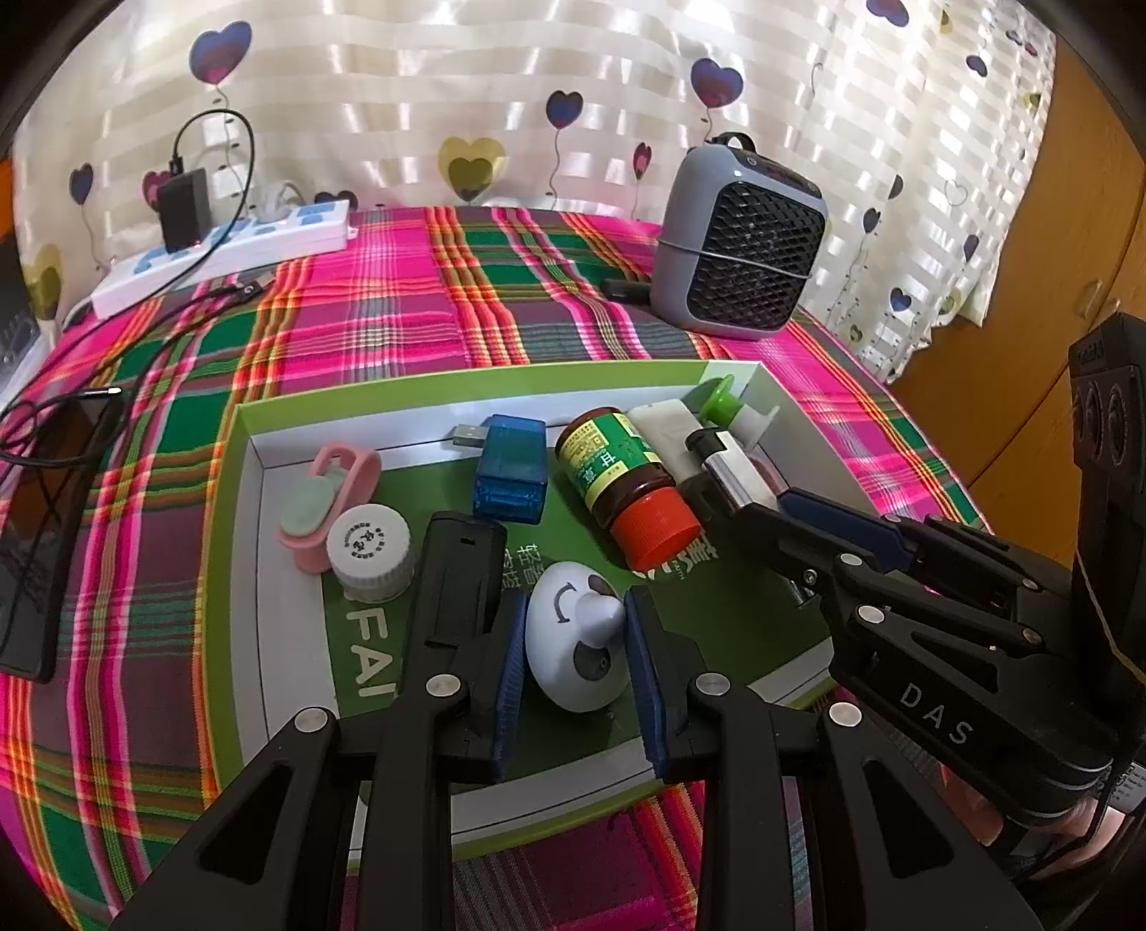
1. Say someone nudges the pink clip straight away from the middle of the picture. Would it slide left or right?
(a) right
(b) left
(b) left
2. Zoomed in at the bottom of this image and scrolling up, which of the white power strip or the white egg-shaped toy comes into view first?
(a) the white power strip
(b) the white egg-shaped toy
(b) the white egg-shaped toy
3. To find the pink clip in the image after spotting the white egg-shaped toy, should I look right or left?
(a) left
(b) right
(a) left
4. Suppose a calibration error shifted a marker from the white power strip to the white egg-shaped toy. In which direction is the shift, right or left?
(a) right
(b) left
(a) right
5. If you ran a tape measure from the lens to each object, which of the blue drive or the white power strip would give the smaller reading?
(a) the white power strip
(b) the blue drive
(b) the blue drive
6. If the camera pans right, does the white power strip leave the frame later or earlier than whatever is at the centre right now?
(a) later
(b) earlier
(b) earlier
